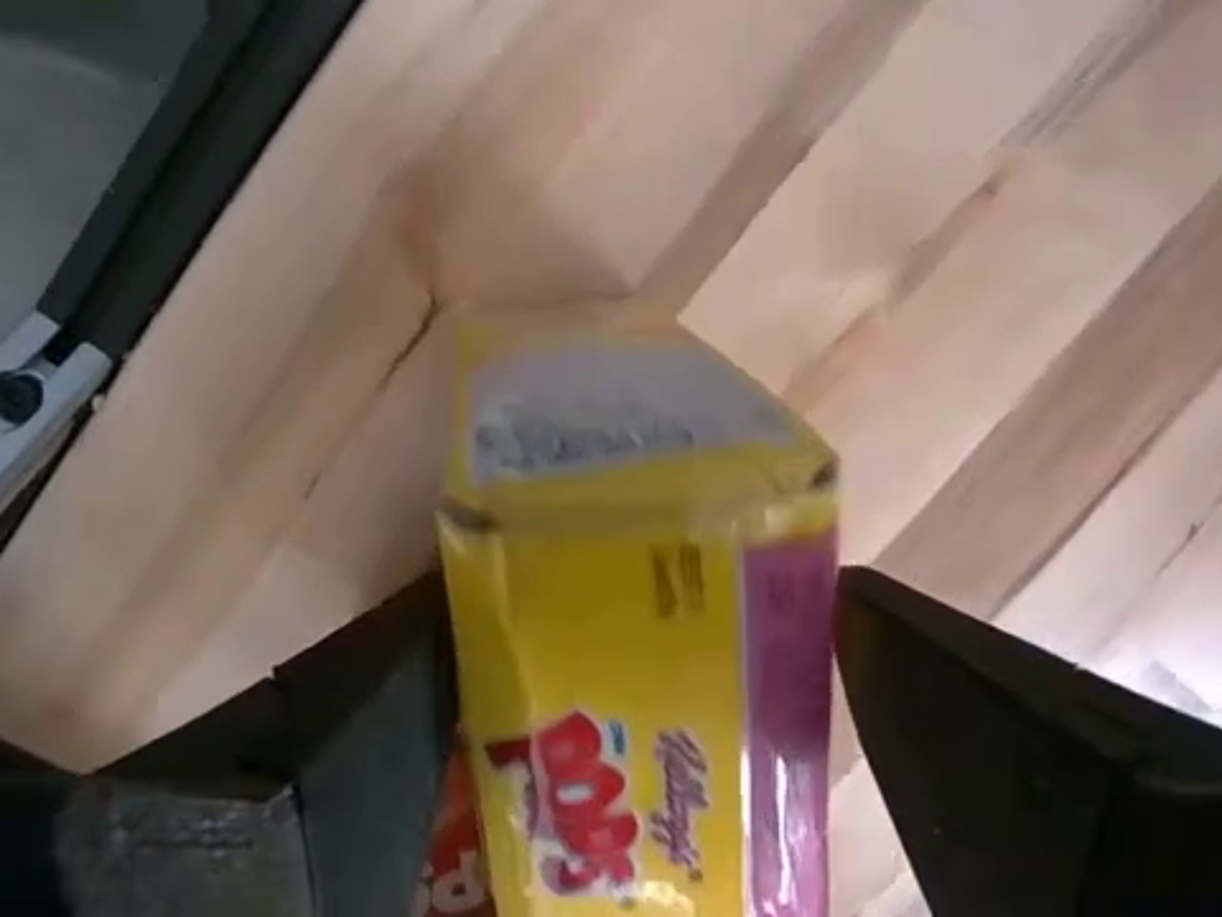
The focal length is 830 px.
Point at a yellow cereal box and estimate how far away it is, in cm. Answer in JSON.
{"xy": [637, 638], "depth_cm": 8.3}
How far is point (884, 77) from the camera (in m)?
0.19
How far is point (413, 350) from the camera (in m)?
0.20
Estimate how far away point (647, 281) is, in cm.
20.1
